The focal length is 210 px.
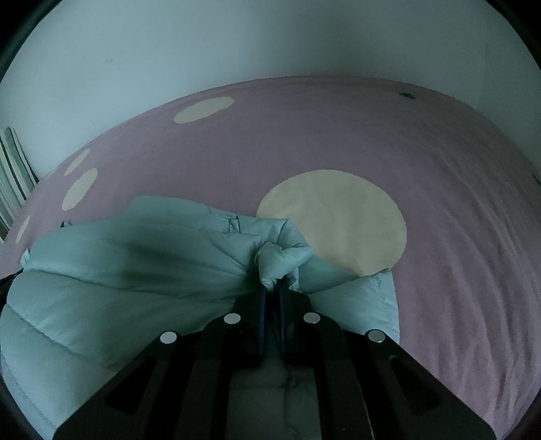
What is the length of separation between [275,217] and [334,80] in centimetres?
36.8

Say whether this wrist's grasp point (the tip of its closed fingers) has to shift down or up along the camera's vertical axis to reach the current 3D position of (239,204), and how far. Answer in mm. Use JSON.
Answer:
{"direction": "up", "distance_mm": 52}

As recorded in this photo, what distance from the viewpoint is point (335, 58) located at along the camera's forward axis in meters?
0.322

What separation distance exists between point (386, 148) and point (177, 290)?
0.213 metres

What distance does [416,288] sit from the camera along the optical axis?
93 millimetres

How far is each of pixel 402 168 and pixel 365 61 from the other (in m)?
0.362

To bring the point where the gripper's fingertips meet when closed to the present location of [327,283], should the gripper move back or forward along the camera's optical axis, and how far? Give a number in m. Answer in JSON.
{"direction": "back", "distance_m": 0.024}

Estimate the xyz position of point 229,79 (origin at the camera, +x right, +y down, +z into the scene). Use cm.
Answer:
(-9.7, -31.7, 36.3)

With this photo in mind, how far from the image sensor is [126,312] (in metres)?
0.102

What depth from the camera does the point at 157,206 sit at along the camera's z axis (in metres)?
0.149

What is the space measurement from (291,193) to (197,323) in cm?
10.5

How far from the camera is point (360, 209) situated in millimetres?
131

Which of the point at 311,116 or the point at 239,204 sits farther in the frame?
the point at 311,116

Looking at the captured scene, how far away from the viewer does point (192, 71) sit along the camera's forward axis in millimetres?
336

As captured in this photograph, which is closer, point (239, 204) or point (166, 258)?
point (166, 258)

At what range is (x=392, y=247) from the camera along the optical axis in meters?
0.111

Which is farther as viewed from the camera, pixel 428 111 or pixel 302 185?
pixel 428 111

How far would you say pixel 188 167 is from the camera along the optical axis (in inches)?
7.42

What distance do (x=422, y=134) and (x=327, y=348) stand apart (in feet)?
0.850

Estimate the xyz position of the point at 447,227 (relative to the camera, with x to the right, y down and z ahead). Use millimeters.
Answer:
(126, 1, 112)

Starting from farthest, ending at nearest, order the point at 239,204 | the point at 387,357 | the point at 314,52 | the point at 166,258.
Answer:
the point at 314,52 > the point at 239,204 > the point at 166,258 > the point at 387,357

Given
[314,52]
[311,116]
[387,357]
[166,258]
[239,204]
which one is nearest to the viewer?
[387,357]

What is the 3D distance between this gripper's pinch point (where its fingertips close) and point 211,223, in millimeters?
58

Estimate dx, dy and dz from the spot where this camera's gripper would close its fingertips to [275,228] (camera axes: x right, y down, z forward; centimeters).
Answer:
(0.0, -3.5, -0.2)

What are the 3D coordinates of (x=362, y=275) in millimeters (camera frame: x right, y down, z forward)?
(48, 27, 103)

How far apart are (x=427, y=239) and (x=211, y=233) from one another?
144mm

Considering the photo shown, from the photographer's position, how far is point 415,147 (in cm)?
17.2
